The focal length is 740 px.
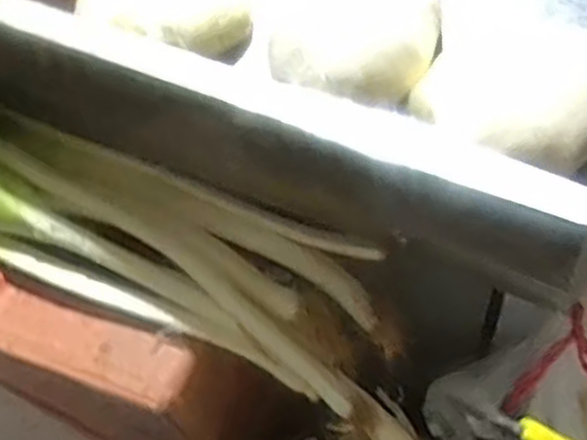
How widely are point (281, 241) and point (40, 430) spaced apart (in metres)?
0.842

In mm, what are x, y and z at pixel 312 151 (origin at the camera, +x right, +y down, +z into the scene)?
(16, -54, 577)

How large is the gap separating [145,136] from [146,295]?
146 millimetres

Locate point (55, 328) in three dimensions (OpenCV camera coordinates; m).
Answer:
(-0.217, 0.098, 0.717)

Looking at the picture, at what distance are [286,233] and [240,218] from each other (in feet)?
0.154

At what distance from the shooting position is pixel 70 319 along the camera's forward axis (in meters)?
0.715

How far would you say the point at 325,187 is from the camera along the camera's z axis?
2.023 ft

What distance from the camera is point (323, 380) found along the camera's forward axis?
0.662 meters

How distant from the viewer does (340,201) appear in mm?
624

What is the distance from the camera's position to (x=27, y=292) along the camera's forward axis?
734 mm

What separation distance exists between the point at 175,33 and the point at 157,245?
19.1 cm

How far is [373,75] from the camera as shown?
0.623m

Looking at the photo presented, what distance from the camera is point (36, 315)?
72.5cm

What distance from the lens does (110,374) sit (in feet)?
2.235

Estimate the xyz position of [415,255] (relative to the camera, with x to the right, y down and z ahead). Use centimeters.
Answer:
(10.4, 2.9, 62.2)

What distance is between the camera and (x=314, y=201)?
2.118 ft

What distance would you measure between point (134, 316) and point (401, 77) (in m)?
0.322
